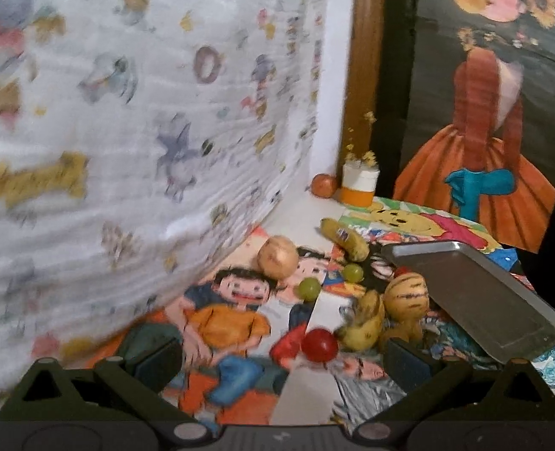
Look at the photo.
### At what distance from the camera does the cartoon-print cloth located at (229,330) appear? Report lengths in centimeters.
27.7 cm

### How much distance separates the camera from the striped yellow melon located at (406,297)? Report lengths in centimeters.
29.7 cm

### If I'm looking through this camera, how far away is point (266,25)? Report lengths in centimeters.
32.3 cm

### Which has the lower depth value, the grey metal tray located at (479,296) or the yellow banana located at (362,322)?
the yellow banana

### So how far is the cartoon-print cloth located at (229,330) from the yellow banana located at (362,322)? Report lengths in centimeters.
12.3 cm

